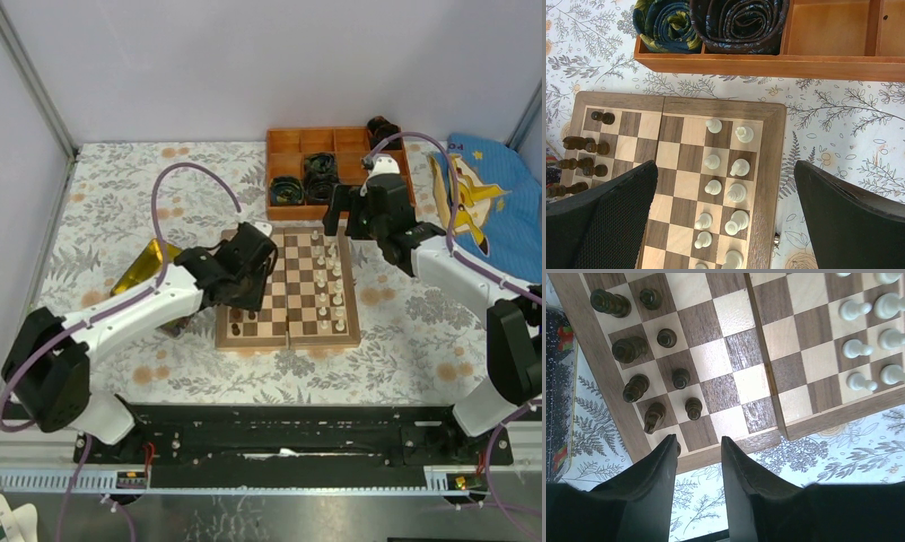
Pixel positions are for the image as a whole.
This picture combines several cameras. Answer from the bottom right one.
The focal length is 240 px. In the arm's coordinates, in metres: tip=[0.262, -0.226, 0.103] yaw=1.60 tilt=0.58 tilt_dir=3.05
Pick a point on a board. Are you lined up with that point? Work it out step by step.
Board: pixel (720, 357)
Where the gripper would land: (696, 416)
Error right in the picture ≈ 0.022 m
Error up in the picture ≈ 0.044 m
Picture right, in the arm's axes = (cos(yaw), sin(yaw)) = (cos(1.60), sin(1.60)) = (-0.029, 1.000)
Picture up, in the arm's axes = (-sin(yaw), cos(yaw)) = (-1.000, -0.029)
Move = error right × picture right + error up × picture up = 0.022 × (-0.029, 1.000) + 0.044 × (-1.000, -0.029) = (-0.045, 0.021) m
Target = tip + move = (0.262, -0.226) + (-0.045, 0.021) = (0.217, -0.205) m
Distance to move = √((-0.045)² + 0.021²) = 0.050 m
Lined up (within 0.02 m)? 0.050 ≥ 0.02, so no
